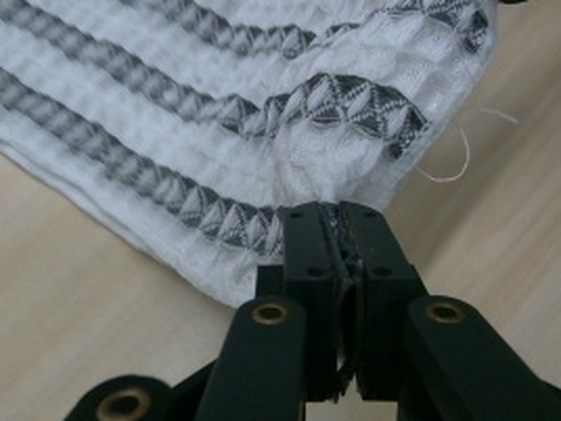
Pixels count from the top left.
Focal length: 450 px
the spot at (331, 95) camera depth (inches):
3.7
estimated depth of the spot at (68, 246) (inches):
6.5
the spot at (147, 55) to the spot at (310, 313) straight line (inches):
6.3
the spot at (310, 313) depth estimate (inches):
3.0
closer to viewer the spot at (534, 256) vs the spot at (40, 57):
spot at (534, 256)
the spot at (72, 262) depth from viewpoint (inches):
6.4
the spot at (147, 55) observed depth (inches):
7.7
